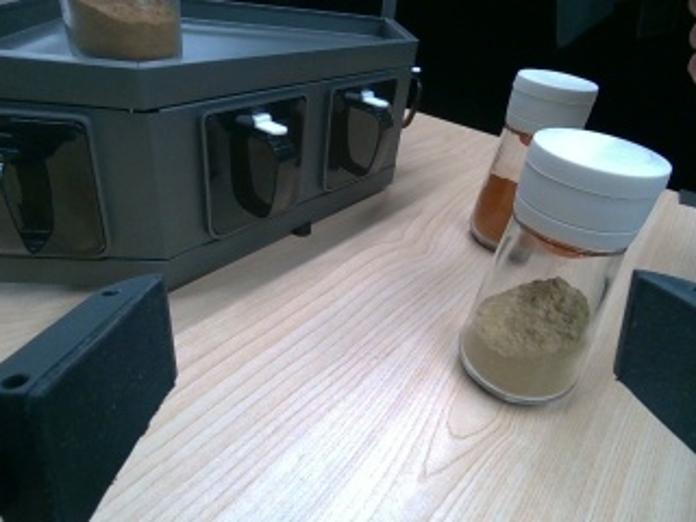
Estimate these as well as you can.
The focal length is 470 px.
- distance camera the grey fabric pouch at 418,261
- No grey fabric pouch in view, so I can't say.
